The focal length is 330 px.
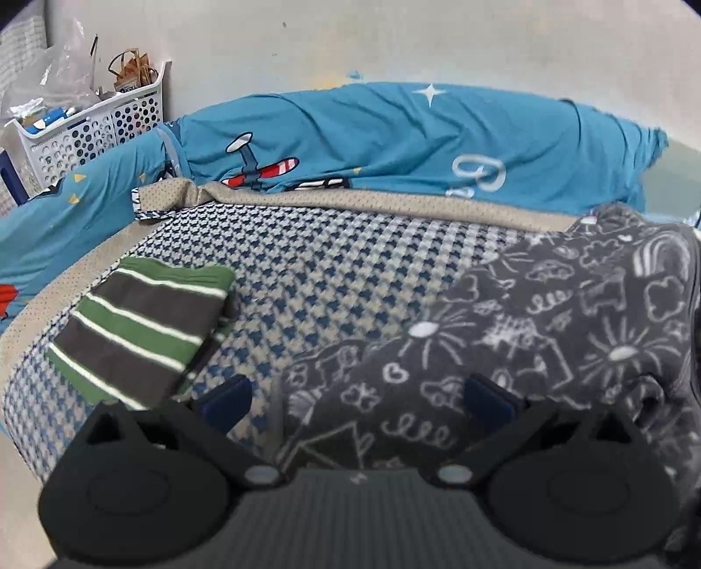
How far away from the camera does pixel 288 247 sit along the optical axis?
15.39 inches

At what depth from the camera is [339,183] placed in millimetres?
456

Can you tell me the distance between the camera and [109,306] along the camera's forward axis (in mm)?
278

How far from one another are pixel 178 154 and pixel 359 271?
0.49m

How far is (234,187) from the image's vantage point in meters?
0.54

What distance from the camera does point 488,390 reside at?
0.374 feet

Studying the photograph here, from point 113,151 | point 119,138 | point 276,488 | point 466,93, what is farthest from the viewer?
point 119,138

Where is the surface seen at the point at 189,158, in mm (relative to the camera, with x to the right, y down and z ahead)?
(-338, -288, 547)

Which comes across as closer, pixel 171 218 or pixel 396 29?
pixel 396 29

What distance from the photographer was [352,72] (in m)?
0.46

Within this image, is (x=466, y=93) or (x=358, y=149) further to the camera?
(x=358, y=149)

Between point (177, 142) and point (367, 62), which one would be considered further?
point (177, 142)

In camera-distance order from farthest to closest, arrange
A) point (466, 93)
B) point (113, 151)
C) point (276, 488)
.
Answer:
point (113, 151), point (466, 93), point (276, 488)

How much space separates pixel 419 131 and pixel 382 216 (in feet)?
0.43

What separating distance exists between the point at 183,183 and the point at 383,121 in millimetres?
388

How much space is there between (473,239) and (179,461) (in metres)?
0.37

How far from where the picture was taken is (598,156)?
31.2cm

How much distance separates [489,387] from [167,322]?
274mm

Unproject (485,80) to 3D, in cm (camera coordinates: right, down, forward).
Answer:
(19.5, -34.0, 39.0)

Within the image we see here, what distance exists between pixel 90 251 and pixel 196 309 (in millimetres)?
352

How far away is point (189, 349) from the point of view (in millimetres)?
250

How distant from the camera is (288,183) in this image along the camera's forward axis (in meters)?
0.49

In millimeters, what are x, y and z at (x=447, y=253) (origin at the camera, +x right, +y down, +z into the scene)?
(99, -54, 351)
